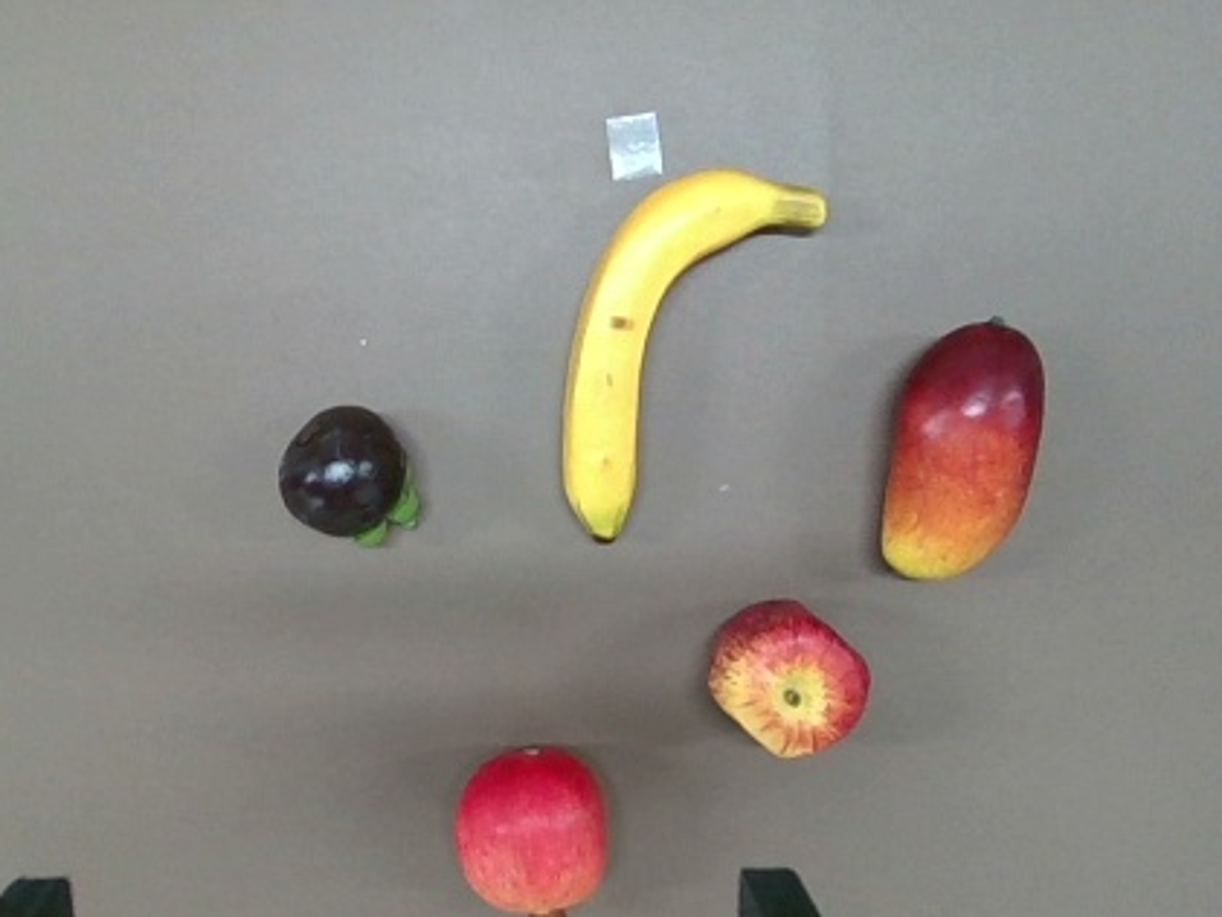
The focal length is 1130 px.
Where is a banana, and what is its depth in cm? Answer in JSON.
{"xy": [703, 213], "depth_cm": 50.1}
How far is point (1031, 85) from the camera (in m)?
0.52
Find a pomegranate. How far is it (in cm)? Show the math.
Position in the image: (529, 811)
Edge pixels: (457, 837), (608, 837)
Apparent span = 608 - 457 = 151 px
Actual span ≈ 7.2 cm
Depth = focal length × actual span / apparent span = 1130 × 7.2 / 151 = 53.9 cm
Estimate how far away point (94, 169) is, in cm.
56.3
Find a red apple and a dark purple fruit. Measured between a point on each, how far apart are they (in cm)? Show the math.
Red apple: pixel (788, 677), depth ≈ 50.6 cm
Dark purple fruit: pixel (343, 477), depth ≈ 51.6 cm
Difference in the image plane ≈ 22.0 cm
Depth difference = 51.6 - 50.6 = 1.0 cm
Total distance = √(difference in the image plane² + depth difference²) = √(22.0² + 1.0²) = 22.0 cm
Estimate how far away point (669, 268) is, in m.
0.51
